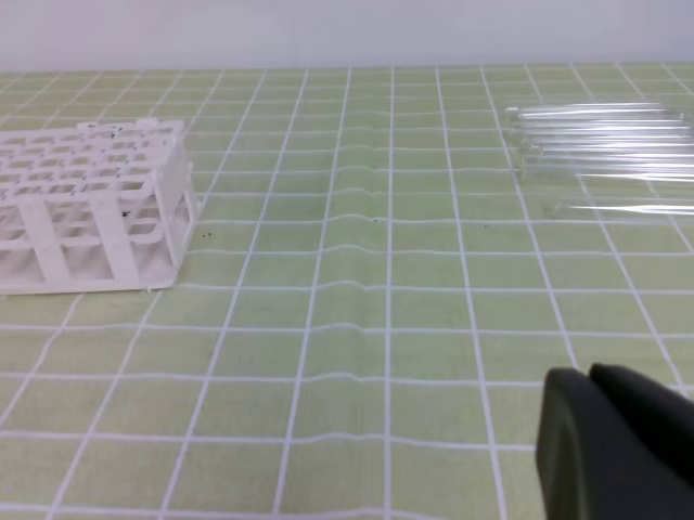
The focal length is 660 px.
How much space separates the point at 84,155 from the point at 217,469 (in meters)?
0.23

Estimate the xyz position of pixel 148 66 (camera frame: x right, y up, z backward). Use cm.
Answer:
(-21.8, 24.7, -77.3)

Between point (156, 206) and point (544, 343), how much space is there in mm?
233

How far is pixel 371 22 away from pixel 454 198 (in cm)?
33.6

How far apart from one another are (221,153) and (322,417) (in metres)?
0.32

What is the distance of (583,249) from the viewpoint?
1.384ft

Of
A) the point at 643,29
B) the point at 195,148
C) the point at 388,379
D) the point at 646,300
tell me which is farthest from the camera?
the point at 643,29

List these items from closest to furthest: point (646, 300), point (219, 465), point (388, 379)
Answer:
1. point (219, 465)
2. point (388, 379)
3. point (646, 300)

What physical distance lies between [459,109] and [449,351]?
348 millimetres

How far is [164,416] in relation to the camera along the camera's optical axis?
320 millimetres

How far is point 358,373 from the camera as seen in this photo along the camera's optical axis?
0.34 meters

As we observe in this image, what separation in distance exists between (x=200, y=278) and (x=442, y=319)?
0.499ft

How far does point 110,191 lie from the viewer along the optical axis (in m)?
0.37

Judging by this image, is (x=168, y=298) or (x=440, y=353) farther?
(x=168, y=298)

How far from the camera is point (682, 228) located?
1.443 feet

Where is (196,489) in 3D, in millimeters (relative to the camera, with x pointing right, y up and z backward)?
(-60, -90, -285)

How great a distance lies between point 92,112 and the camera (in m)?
0.66

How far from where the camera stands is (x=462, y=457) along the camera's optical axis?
0.29 meters

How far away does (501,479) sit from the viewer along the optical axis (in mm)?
281

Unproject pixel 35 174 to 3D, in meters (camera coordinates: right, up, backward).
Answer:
(-0.182, 0.063, -0.402)

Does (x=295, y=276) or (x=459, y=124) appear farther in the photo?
(x=459, y=124)

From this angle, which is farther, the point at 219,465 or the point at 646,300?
the point at 646,300

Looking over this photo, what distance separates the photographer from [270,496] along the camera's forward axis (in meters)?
0.28
